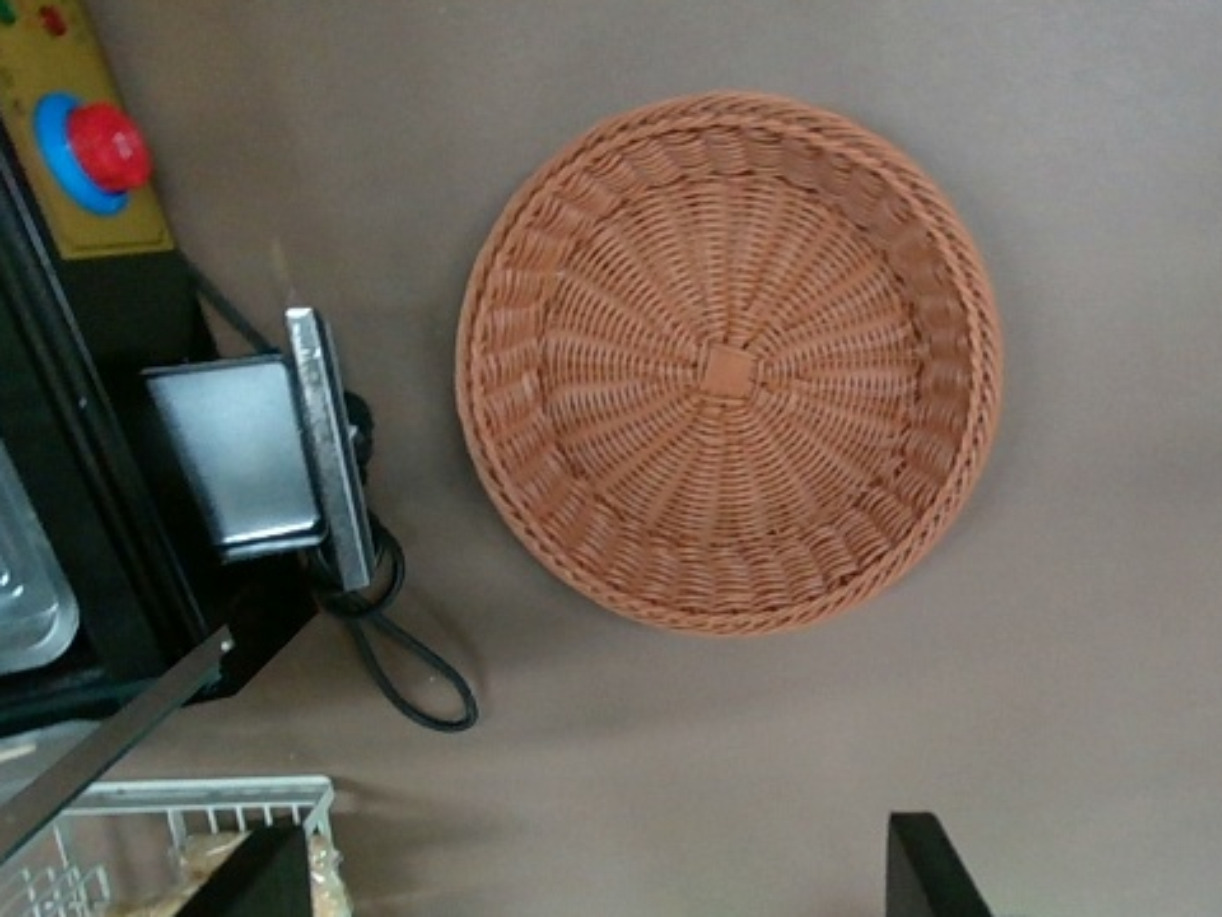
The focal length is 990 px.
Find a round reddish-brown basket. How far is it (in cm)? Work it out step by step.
Position in the image: (731, 329)
Endpoints: (456, 364), (999, 364)
Apparent size = 999 - 456 = 543 px
Physical size ≈ 29.0 cm
Depth = focal length * physical size / apparent size = 990 * 29.0 / 543 = 52.9 cm
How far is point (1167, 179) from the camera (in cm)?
54.9
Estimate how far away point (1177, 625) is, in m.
0.630
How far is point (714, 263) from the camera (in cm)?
54.7
